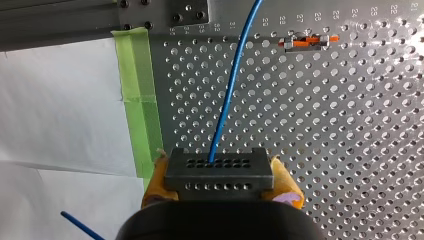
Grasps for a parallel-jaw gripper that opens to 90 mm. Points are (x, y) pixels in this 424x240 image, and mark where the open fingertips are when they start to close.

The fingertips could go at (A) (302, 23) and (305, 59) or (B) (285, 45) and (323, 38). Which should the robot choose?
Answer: A

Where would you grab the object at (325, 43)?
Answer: [[303, 60], [305, 22]]

